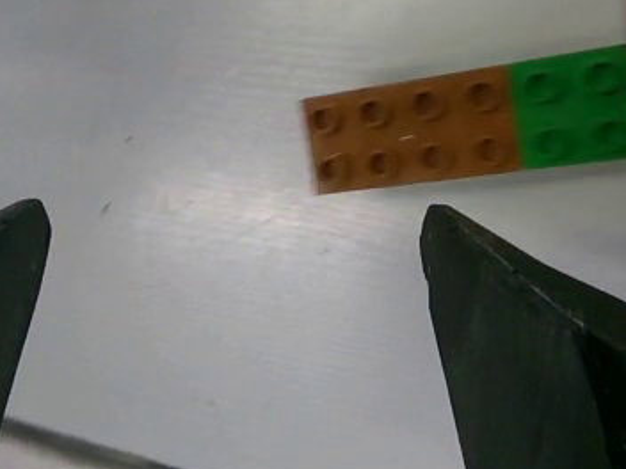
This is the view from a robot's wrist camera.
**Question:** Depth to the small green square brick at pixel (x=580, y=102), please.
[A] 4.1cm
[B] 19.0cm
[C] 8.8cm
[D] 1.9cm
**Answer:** B

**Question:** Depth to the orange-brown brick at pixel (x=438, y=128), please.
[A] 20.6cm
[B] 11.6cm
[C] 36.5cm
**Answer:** A

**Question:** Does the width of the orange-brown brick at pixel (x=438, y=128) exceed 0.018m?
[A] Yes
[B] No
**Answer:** A

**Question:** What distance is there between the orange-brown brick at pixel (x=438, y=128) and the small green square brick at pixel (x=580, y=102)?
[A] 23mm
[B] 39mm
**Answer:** B

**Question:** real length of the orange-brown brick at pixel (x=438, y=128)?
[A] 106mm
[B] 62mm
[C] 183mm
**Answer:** B

